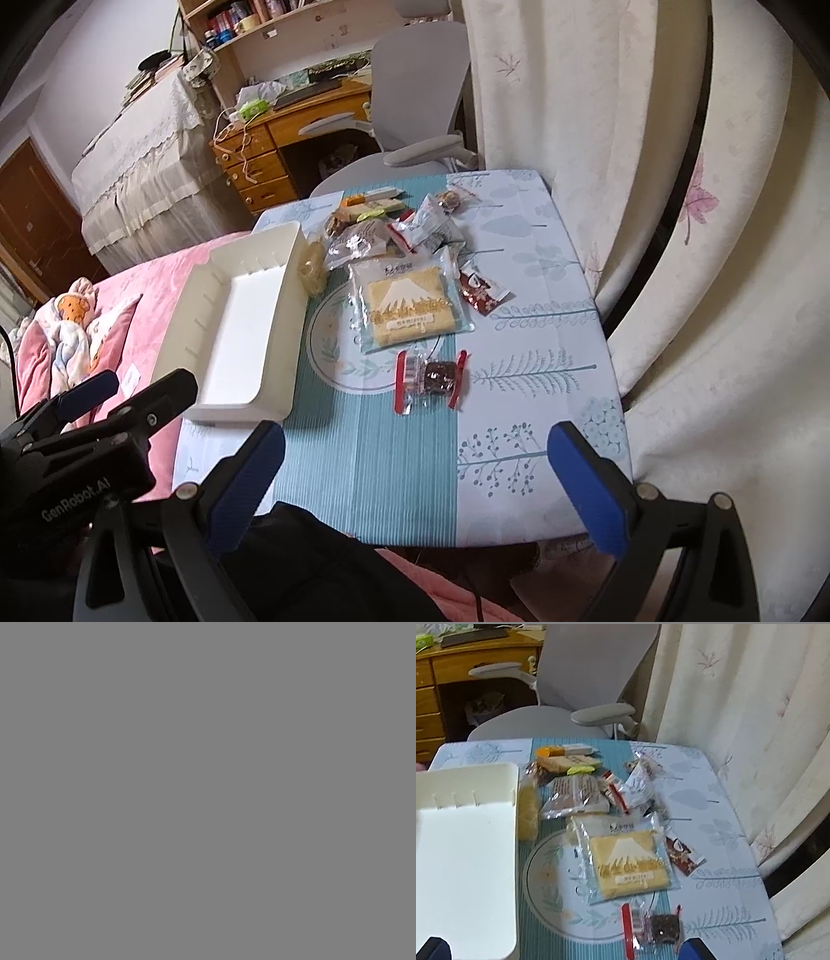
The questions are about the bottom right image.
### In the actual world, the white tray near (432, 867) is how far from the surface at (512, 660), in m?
Approx. 1.062 m

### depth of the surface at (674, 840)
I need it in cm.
Approx. 49.7 cm

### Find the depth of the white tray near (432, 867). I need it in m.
Approx. 0.375 m

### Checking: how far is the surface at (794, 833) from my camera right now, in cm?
Approx. 43.3 cm

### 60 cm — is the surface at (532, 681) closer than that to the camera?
No

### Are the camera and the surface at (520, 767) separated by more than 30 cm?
Yes

